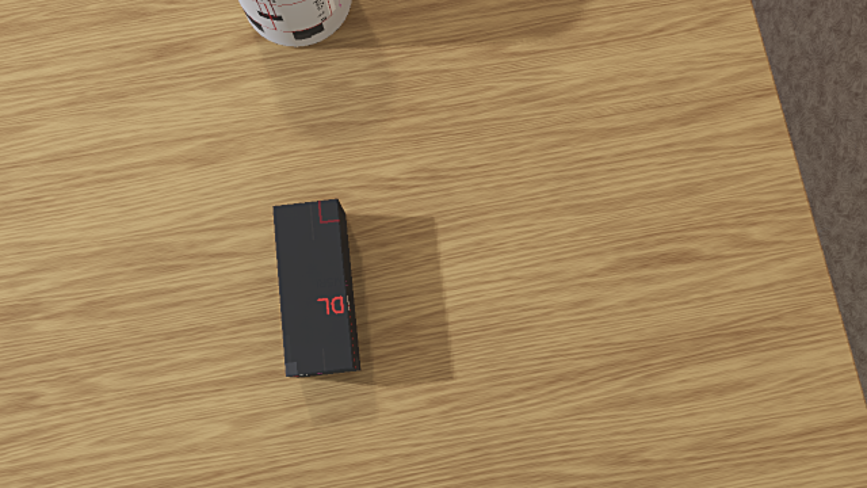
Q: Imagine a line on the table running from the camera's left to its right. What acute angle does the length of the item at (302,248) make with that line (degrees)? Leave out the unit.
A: 83
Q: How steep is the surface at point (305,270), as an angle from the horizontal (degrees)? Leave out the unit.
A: 0
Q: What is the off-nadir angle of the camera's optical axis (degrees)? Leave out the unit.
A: 11
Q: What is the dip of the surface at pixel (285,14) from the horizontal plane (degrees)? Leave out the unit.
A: 90
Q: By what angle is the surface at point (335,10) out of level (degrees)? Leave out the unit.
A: 90
